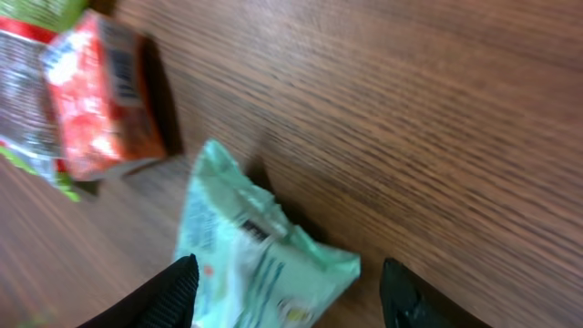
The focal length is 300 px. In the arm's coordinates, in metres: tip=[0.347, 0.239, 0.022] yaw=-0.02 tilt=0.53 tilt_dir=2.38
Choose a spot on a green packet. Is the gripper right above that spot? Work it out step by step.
Green packet: pixel (276, 276)
Going straight down, the gripper lands at: (292, 267)
Error right in the picture ≈ -0.005 m
Error up in the picture ≈ -0.003 m
Picture right, in the arm's axes = (cos(yaw), sin(yaw)) = (cos(-0.02), sin(-0.02)) = (1.000, -0.020)
Picture up, in the arm's axes = (-sin(yaw), cos(yaw)) = (0.020, 1.000)
Move = error right · picture right + error up · picture up = -0.005 · (1.000, -0.020) + (-0.003) · (0.020, 1.000) = (-0.005, -0.003) m
Target = tip + move = (0.347, 0.239) + (-0.005, -0.003) = (0.342, 0.236) m
Distance to move = √((-0.005)² + (-0.003)²) = 0.006 m
Lined up (within 0.02 m)? 0.006 < 0.02, so yes
